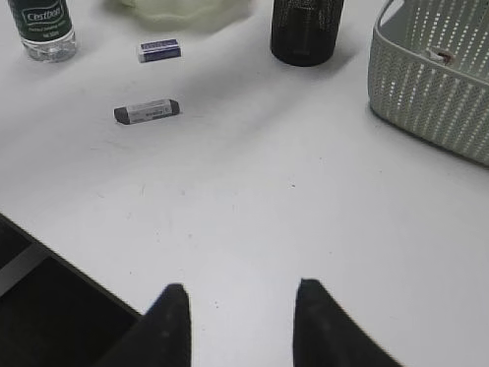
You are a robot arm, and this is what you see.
- find the forward offset of the basket at pixel (432,81) from the fingertips along the gripper's axis
- About 13.3 inches
- In this wrist-cam shot, is the basket at pixel (432,81) right of the fingers? Write 1 for yes and 0 for no.
- 1
